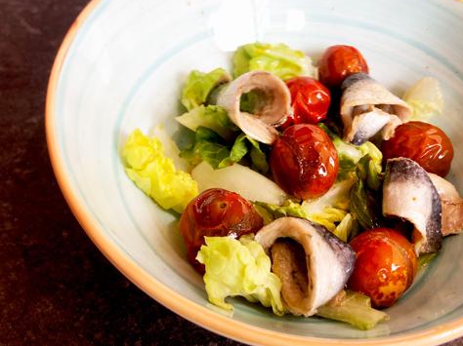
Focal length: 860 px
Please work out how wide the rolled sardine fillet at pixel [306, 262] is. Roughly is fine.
3 centimetres.

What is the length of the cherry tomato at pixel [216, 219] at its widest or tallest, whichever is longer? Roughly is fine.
3 centimetres.

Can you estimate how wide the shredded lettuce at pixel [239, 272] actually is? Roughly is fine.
4 centimetres.

